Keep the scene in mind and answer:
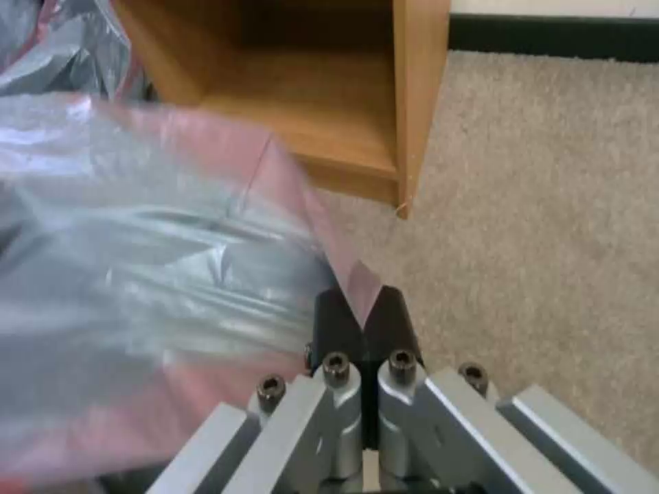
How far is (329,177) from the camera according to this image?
0.540 meters

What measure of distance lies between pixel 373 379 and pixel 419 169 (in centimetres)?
45.6

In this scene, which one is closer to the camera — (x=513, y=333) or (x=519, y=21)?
(x=513, y=333)

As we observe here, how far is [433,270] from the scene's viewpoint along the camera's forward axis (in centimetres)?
45.4

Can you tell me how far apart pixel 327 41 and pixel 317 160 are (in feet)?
0.762

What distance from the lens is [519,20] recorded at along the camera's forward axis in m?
0.565

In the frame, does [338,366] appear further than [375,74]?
No

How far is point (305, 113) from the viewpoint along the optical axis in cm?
55.3

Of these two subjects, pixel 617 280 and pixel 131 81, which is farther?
pixel 131 81

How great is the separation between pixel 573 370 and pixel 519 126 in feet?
0.976

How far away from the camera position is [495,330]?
0.406m

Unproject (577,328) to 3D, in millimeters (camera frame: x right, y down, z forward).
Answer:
(293, 71, 390)

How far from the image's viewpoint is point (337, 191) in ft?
1.802

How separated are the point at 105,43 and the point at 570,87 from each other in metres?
0.866

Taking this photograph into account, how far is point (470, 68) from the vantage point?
60.5 cm

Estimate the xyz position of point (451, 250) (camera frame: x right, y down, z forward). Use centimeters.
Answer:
(16.7, 0.1, 46.2)

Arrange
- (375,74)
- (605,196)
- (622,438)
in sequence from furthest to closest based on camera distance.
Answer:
(375,74) > (605,196) > (622,438)

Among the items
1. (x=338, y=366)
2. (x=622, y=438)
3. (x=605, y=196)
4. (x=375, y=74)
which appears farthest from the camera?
(x=375, y=74)

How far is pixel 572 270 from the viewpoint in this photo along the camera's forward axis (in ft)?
1.377

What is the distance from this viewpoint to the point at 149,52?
1.621 ft

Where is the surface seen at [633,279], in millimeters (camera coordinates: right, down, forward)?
(372, 28, 403)

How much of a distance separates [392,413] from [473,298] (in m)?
0.375

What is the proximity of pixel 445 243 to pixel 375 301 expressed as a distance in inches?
14.62
